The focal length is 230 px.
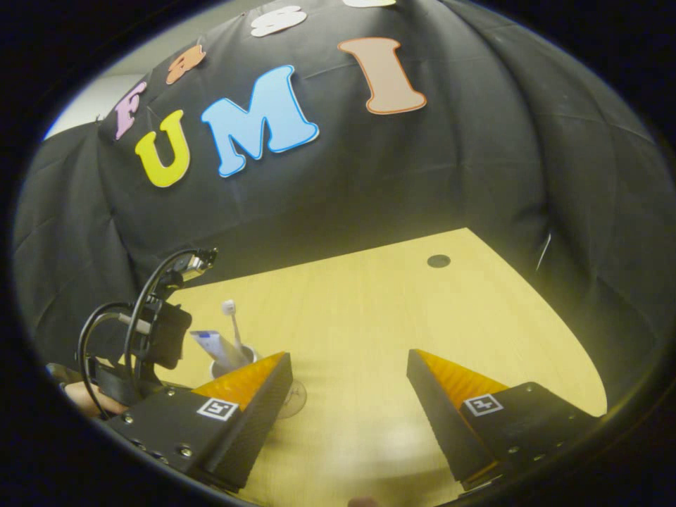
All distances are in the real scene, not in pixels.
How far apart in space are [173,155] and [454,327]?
1.002 metres

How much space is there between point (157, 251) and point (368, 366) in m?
0.998

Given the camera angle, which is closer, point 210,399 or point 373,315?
point 210,399

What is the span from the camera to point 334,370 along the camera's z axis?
0.292 m

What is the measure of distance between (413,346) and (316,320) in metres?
0.191

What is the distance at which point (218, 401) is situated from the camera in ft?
0.224

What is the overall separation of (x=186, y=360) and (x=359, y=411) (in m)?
0.400

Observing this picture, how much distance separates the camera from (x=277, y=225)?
66.6 cm

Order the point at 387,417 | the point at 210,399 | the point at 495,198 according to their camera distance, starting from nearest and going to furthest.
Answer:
1. the point at 210,399
2. the point at 387,417
3. the point at 495,198

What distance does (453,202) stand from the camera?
56.8 centimetres

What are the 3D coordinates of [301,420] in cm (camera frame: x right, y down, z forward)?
(-5.1, 24.6, 21.8)

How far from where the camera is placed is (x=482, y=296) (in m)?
0.339

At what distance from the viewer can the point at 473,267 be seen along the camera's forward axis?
0.422 m

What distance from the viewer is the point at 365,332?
352 millimetres

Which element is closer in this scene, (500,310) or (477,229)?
(500,310)

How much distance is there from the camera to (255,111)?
496 millimetres

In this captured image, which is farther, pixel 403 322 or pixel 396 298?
pixel 396 298

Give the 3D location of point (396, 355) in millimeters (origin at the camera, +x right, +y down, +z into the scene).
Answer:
(84, 167, 291)

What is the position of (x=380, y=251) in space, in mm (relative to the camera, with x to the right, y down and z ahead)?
(115, -6, 605)

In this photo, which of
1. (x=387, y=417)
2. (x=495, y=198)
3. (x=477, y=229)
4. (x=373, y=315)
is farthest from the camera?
(x=477, y=229)

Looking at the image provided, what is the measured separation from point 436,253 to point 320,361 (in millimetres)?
390

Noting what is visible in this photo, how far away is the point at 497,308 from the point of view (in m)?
0.299

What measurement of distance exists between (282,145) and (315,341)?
548mm
